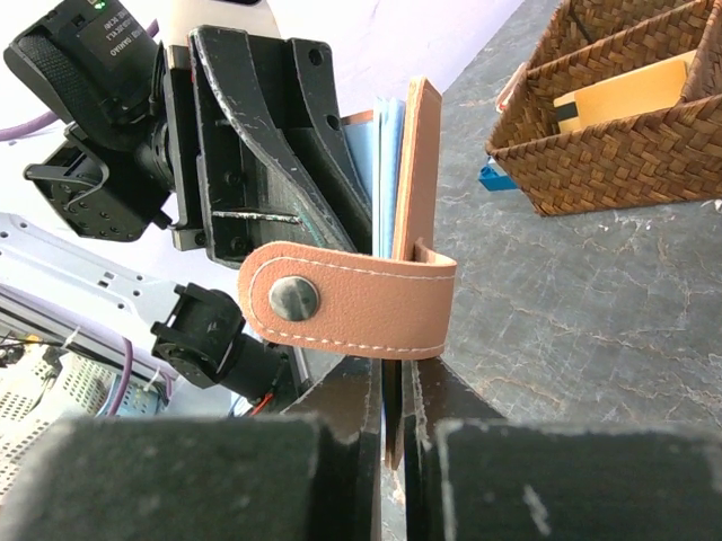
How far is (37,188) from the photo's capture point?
32.6cm

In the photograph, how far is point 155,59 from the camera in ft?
0.880

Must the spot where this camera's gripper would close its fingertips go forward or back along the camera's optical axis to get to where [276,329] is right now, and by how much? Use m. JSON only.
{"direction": "back", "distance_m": 0.049}

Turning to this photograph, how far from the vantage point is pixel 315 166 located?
20.8 centimetres

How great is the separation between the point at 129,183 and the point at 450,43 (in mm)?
634

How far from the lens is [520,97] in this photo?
39.7cm

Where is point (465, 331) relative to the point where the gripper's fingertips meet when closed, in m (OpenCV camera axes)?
(0.075, 0.033, 0.243)

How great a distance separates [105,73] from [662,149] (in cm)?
31.0

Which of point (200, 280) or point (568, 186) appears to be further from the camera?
point (200, 280)

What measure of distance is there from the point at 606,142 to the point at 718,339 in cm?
13.3

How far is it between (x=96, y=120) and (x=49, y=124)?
0.120 meters

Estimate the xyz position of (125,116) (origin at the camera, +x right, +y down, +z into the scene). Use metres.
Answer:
(-0.126, -0.083, 0.274)

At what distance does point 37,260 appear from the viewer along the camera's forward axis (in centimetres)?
46.1

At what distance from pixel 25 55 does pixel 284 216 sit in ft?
0.511

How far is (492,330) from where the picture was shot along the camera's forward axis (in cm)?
37.0

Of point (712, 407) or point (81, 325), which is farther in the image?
point (81, 325)

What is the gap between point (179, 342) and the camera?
0.487m

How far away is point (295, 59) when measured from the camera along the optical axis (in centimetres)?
22.7

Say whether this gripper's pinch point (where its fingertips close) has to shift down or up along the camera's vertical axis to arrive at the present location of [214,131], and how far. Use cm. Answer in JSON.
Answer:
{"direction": "up", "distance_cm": 7.8}

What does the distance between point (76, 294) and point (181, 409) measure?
1.190 feet

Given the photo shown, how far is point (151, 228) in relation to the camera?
0.789 metres

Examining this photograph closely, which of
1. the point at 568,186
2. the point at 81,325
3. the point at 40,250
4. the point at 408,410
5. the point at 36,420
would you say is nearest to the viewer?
the point at 408,410

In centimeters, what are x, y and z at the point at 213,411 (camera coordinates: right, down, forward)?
(-20.1, 19.6, 68.9)

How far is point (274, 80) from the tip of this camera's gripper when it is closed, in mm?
139

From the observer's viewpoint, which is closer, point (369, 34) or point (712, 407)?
point (712, 407)

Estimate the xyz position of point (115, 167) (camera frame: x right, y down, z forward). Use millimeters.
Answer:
(-147, -62, 306)

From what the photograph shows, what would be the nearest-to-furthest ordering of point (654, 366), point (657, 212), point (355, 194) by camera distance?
point (355, 194), point (654, 366), point (657, 212)
